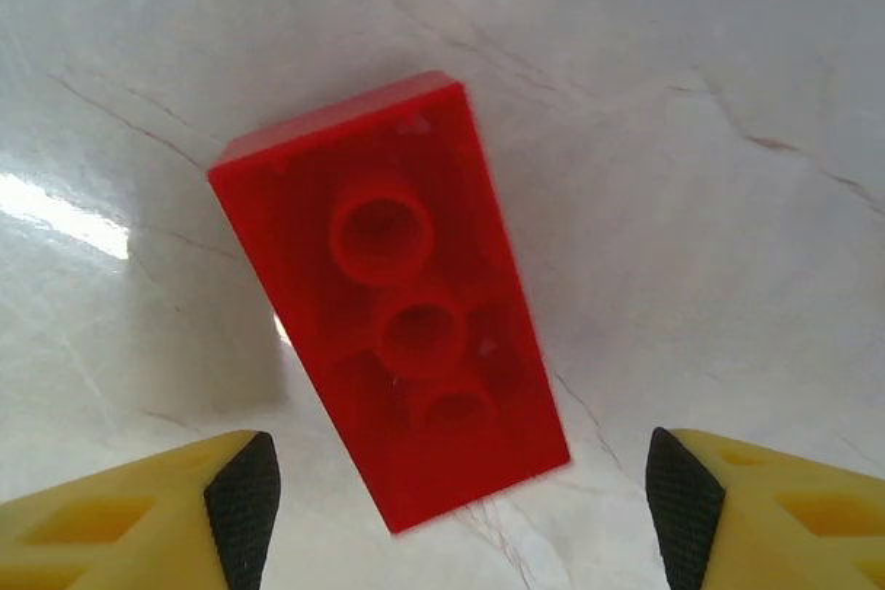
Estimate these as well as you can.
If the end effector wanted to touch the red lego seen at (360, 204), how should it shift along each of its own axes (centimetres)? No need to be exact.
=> left: 1; up: 4; back: 0
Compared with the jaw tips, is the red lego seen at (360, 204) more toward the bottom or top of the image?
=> top
